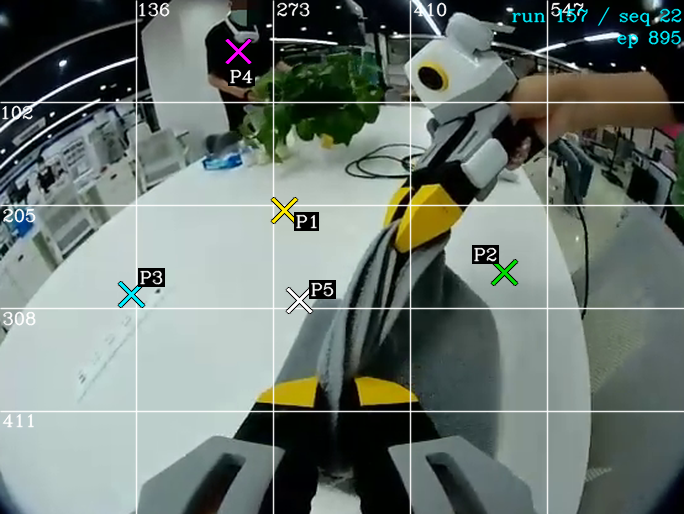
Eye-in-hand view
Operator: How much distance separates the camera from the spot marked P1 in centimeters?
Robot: 48.2 cm
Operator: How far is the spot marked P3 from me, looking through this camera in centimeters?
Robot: 33.9 cm
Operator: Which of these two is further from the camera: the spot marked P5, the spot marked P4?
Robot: the spot marked P4
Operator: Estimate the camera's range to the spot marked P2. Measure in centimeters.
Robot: 30.8 cm
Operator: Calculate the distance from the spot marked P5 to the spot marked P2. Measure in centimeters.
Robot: 27.5 cm
